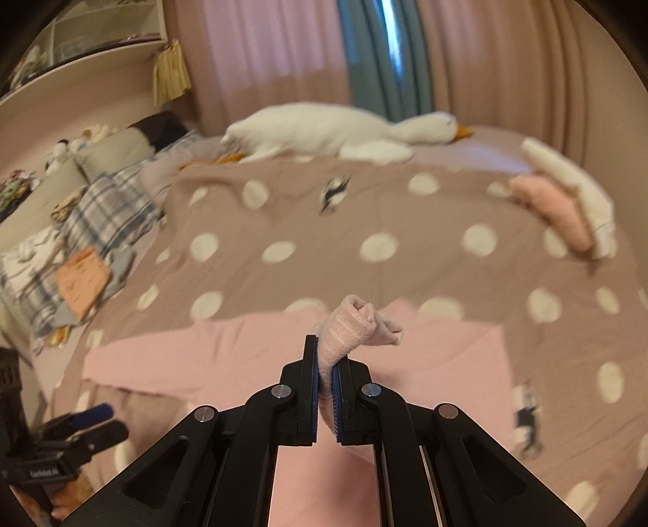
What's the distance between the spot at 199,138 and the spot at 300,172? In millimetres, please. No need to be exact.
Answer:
981
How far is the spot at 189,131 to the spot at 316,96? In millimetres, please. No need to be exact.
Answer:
809
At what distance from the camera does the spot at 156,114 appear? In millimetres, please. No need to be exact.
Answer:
1035
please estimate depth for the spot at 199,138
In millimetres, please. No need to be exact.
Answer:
1114
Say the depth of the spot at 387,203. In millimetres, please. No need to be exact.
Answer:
488
